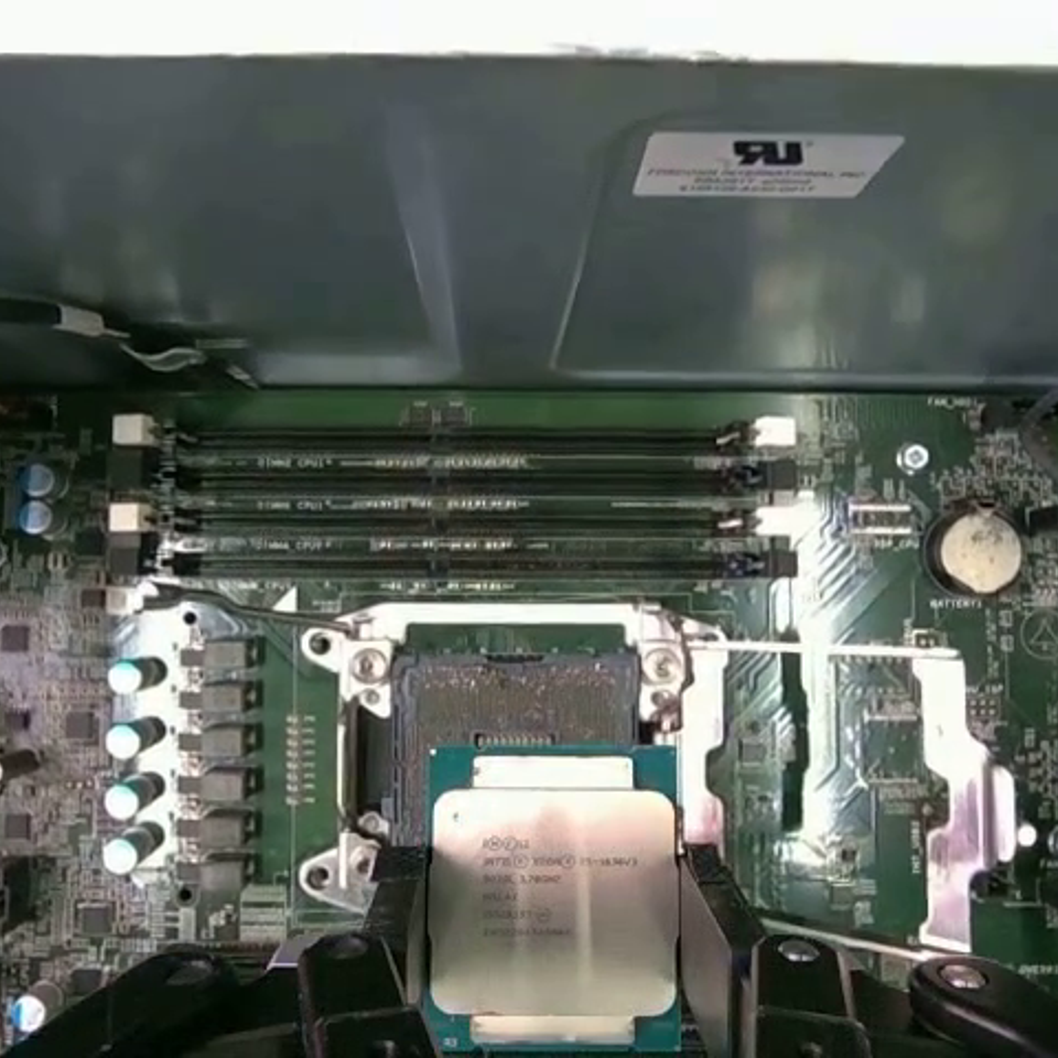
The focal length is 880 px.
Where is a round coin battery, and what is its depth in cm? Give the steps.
Position in the image: (968, 549)
Edge pixels: (939, 515), (1009, 585)
Size in pixels = √((1009 - 939)² + (585 - 515)²) = 99 px
Physical size ≈ 2.3 cm
Depth = focal length × physical size / size in pixels = 880 × 2.3 / 99 = 20.4 cm
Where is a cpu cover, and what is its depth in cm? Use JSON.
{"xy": [953, 772], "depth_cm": 16.8}
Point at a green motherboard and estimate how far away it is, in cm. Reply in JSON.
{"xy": [902, 598], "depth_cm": 21.5}
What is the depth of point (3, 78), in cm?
7.3
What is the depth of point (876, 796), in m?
0.212
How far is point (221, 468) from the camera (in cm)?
21.2
